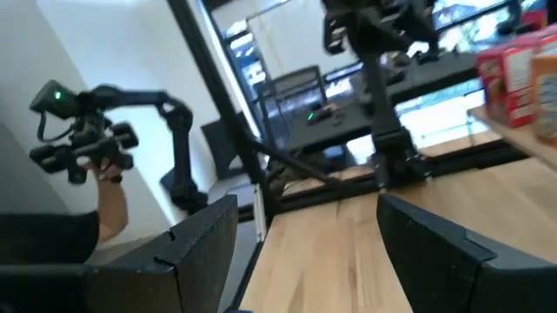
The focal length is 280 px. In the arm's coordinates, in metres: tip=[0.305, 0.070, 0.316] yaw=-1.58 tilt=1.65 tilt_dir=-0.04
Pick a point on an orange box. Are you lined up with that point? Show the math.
Orange box: at (544, 61)
Spot straight below the gripper: below the image
Offset right in the image ≈ 0.316 m
Offset up in the image ≈ 0.266 m
Image right, in the arm's axes = (cos(yaw), sin(yaw)) = (cos(-1.58), sin(-1.58)) = (-0.009, -1.000)
Image up, in the arm's axes = (-sin(yaw), cos(yaw)) = (1.000, -0.009)
Move = offset right × image right + offset up × image up = 0.316 × (-0.009, -1.000) + 0.266 × (1.000, -0.009) = (0.263, -0.318) m
New position = tip + move = (0.305, 0.070) + (0.263, -0.318) = (0.568, -0.248) m
Length of the move = √(0.263² + (-0.318)²) = 0.413 m
Lined up (within 0.02 m)? 0.413 ≥ 0.02, so no
